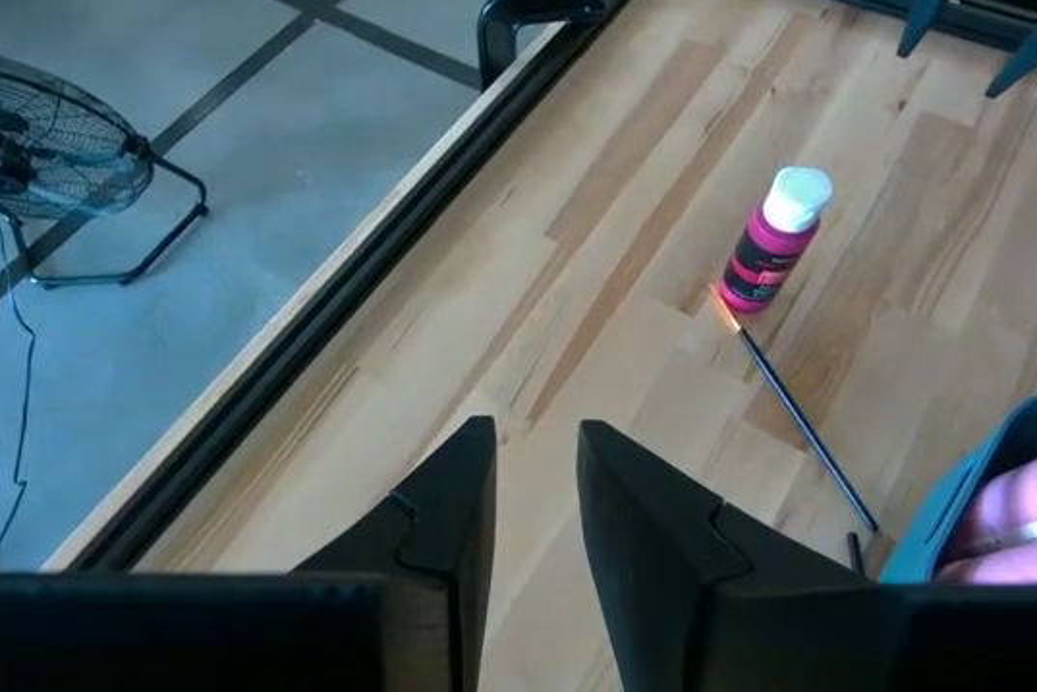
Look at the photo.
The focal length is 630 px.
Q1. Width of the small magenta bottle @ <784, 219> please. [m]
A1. 0.032 metres or so.

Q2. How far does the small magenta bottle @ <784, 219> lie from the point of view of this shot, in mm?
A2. Looks like 312 millimetres.

